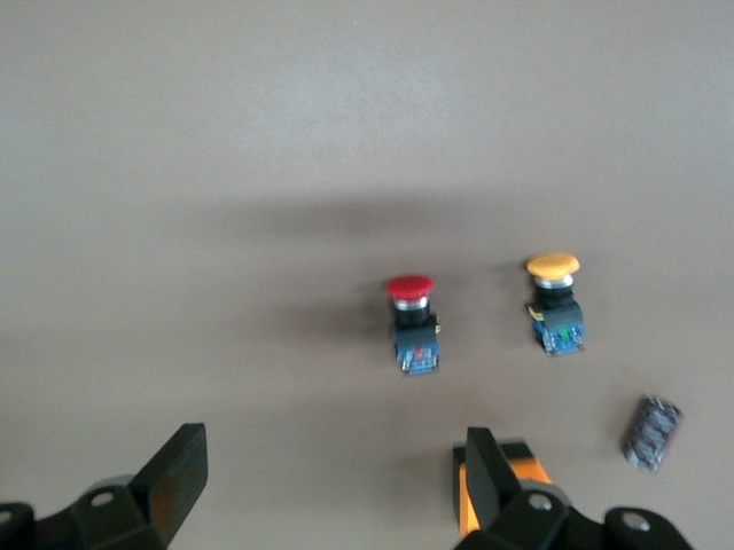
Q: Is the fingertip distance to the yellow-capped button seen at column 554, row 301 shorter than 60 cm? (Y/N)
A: Y
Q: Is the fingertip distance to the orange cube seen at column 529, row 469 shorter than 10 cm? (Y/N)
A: N
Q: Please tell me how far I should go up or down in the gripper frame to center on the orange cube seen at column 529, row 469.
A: 13.5 cm down
